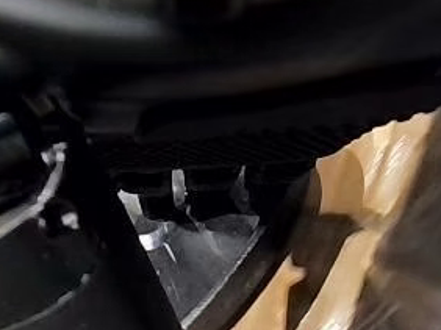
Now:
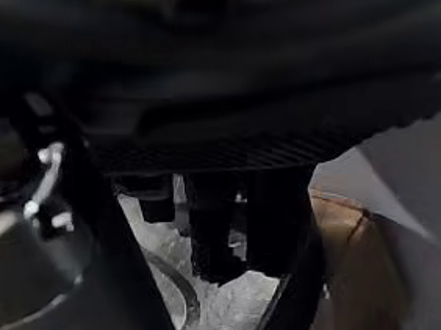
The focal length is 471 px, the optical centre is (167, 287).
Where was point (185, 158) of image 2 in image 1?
on the gripper
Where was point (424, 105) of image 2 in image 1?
on the gripper
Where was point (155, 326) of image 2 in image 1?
on the gripper
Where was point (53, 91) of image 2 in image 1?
on the gripper
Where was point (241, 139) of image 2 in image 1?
on the gripper
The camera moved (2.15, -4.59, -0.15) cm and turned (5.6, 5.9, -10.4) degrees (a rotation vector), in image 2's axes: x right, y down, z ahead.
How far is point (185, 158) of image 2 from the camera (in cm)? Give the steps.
Match in image 1: it moves with the camera, so can't triangulate
Estimated depth ≈ 6.6 cm
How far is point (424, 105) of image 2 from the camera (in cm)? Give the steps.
Match in image 1: it moves with the camera, so can't triangulate
Estimated depth ≈ 6.0 cm
